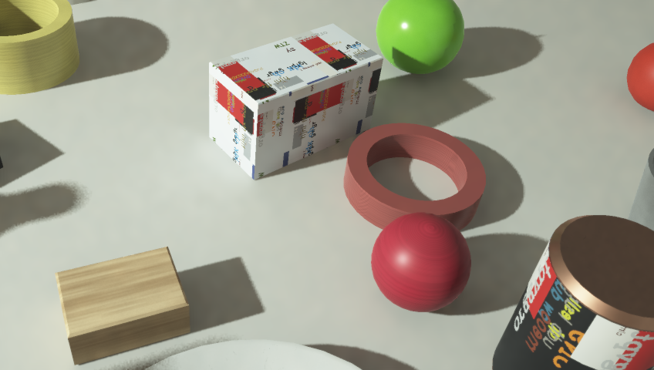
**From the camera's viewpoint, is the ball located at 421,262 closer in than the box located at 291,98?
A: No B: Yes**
B

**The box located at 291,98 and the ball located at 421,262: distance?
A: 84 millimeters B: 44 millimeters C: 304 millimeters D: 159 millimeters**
D

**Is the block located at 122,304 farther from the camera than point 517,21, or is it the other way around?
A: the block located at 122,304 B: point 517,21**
B

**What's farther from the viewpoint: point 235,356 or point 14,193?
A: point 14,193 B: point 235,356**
A

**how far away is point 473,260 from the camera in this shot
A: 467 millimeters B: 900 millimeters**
A

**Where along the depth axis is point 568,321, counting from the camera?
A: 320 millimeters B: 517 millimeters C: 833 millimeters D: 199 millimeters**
A

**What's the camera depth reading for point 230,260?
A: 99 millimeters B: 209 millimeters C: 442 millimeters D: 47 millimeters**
C

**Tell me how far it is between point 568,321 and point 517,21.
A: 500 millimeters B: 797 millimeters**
A

